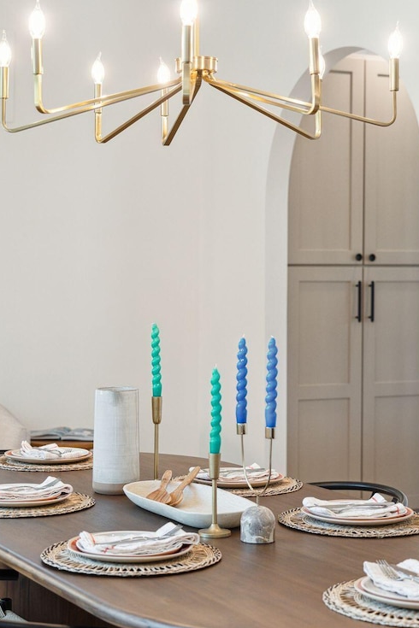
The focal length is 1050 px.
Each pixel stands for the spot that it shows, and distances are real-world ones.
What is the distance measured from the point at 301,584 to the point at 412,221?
402 cm

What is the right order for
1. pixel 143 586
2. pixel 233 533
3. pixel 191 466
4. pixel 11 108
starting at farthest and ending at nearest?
pixel 11 108 → pixel 191 466 → pixel 233 533 → pixel 143 586

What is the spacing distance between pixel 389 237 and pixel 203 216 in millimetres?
1032

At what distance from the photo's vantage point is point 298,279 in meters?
5.54

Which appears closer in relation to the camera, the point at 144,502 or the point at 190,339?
the point at 144,502

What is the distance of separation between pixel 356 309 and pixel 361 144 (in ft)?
2.94

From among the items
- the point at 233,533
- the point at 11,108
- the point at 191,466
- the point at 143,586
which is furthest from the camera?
the point at 11,108

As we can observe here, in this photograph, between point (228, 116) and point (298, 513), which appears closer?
point (298, 513)

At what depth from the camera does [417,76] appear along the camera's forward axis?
4.25 m

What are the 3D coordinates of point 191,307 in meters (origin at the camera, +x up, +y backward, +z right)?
(0.04, -5.79, -0.10)

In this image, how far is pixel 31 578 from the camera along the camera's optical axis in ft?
7.11

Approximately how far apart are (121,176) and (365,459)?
2.03 meters

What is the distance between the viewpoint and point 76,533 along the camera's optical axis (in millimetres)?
2449

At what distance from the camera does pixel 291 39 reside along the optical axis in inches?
199

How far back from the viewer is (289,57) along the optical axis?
504cm

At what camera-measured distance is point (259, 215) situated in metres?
5.26

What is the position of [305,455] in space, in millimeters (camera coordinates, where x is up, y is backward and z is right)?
(-751, -5567, 509)

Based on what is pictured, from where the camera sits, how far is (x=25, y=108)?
17.6 feet

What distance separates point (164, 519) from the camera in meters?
2.59

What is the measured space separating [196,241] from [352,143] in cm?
100

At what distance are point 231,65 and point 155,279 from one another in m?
1.21

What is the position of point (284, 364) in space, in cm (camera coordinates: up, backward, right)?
(-25, -526, 37)

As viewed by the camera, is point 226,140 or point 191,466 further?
point 226,140
